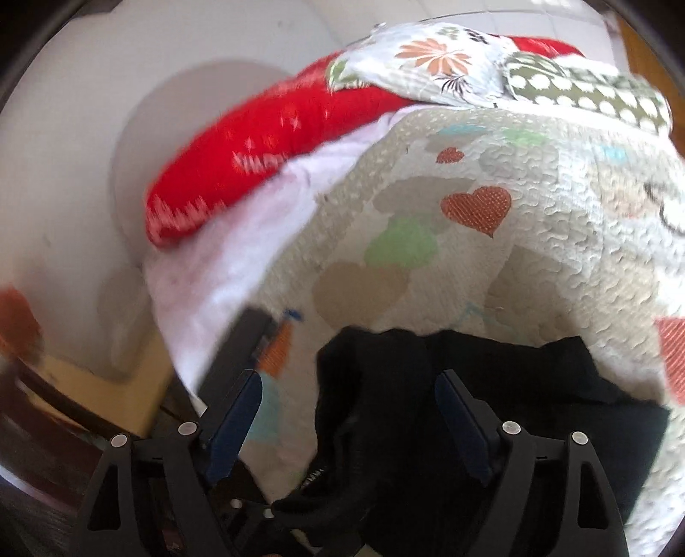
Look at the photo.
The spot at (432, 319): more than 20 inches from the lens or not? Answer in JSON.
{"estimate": false}
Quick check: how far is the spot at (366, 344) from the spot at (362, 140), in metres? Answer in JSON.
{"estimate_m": 0.519}
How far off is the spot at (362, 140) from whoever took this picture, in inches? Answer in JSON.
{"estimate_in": 20.3}
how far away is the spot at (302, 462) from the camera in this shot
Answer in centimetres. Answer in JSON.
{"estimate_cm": 22.8}
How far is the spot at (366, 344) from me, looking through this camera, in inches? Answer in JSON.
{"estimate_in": 7.1}
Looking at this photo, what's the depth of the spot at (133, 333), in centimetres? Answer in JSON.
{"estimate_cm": 110.4}
